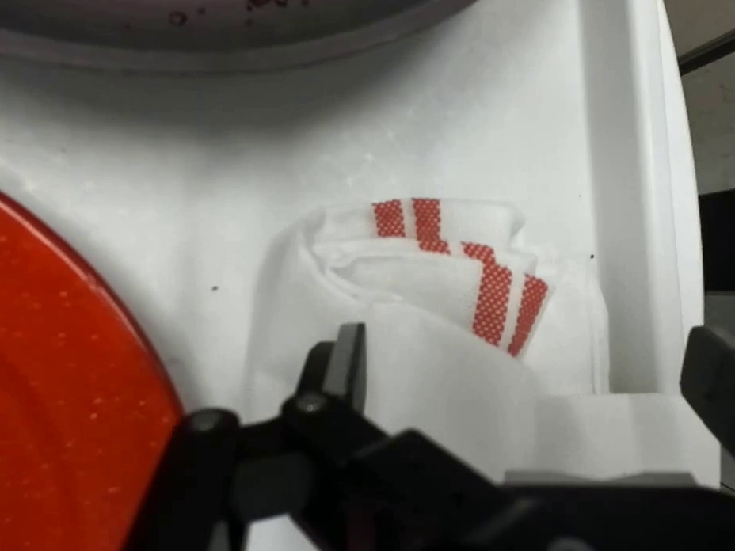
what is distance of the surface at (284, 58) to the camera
Around 6.2 inches.
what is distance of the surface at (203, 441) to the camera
Around 4.2 inches.
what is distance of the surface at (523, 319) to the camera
Around 7.3 inches.
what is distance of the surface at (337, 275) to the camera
Around 7.6 inches.
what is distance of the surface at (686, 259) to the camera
Around 9.8 inches.
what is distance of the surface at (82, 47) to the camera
Around 5.6 inches.
